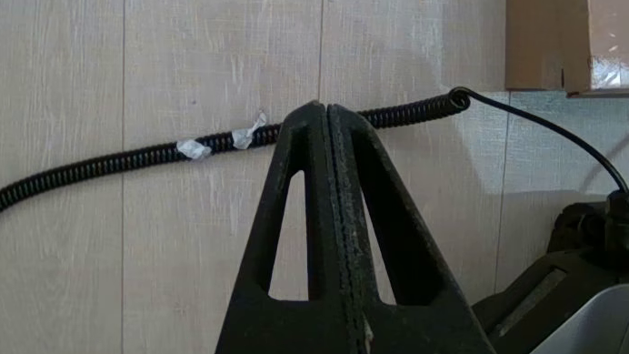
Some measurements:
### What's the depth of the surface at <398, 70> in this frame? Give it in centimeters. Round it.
Estimated at 64 cm.

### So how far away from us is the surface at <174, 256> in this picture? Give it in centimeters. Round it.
Approximately 65 cm.

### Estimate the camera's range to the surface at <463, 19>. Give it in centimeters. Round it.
I'd estimate 64 cm.

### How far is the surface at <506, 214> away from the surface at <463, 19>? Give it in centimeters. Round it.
22 cm or so.

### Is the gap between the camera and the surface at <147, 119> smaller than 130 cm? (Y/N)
Y.

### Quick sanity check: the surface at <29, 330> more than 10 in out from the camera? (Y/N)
Y.

